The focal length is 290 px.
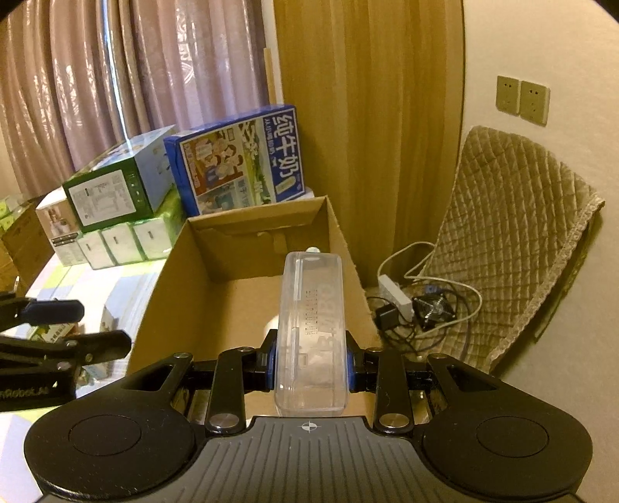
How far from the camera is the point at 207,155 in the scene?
49.0 cm

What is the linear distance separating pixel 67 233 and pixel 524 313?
1.040 meters

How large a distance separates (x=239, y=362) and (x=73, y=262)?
0.761 metres

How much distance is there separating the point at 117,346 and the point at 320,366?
0.432ft

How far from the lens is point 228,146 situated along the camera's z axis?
1.674ft

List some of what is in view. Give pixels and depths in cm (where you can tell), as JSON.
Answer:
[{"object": "clear case", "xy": [309, 332]}, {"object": "box", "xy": [174, 286], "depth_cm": 33.2}, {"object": "quilted cushion", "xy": [514, 240], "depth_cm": 50.5}]

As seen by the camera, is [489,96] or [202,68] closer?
[489,96]

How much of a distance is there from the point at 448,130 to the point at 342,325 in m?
0.816

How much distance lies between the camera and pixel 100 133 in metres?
1.168

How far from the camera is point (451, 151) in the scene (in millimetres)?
740

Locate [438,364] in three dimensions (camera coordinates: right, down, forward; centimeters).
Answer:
(4.0, 3.0, 8.1)

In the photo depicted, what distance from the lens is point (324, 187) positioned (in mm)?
759

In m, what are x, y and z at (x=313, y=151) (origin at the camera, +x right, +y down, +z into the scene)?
(0.009, -0.292, 0.693)

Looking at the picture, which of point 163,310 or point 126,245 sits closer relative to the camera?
point 163,310

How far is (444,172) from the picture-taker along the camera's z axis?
78.5cm

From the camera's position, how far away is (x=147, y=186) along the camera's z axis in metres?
0.473

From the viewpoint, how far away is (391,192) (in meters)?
0.803

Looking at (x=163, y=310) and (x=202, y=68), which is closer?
(x=163, y=310)
